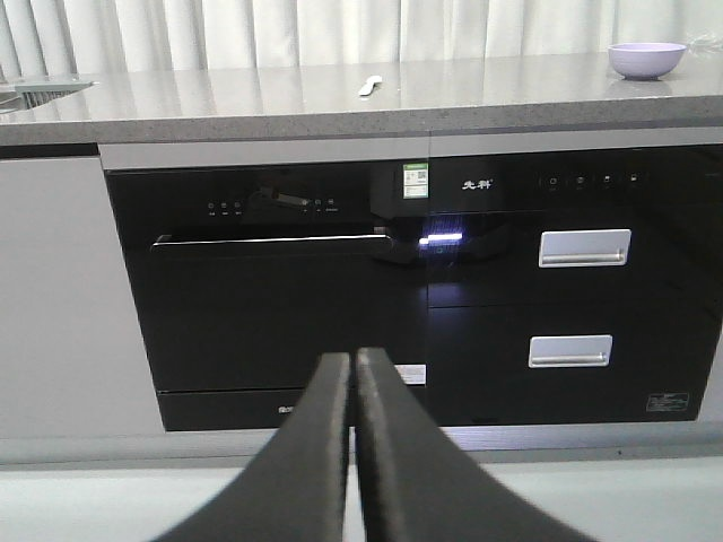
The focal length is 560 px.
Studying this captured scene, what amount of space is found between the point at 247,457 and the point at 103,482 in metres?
0.323

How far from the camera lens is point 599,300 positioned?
1102 millimetres

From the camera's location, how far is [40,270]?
3.551 ft

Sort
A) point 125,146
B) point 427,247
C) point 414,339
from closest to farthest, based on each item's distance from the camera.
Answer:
point 125,146, point 427,247, point 414,339

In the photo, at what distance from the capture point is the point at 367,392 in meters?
0.100

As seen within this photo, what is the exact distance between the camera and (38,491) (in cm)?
126.4

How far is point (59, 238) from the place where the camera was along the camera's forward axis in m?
1.055

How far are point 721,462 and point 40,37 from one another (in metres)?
1.980

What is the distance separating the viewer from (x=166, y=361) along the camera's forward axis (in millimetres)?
1175

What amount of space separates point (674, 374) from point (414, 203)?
2.199 feet

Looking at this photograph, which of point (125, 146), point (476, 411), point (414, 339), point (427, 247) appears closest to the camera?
point (125, 146)

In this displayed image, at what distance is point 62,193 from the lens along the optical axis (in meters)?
1.016

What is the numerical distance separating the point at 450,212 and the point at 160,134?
528 millimetres

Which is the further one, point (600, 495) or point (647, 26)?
point (647, 26)

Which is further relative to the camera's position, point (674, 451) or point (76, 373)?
point (674, 451)

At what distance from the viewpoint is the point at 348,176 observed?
39.50 inches

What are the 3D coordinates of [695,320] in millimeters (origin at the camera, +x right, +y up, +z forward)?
(685, -142, 1114)

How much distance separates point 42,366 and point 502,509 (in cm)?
131.0

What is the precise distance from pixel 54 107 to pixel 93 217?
0.241 meters

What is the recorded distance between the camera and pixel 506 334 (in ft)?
3.746

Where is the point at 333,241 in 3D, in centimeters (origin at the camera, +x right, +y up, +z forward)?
(-2.4, 1.2, 103.7)

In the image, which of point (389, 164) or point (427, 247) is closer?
point (389, 164)

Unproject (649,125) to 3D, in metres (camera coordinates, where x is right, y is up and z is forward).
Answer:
(0.506, 0.204, 0.948)
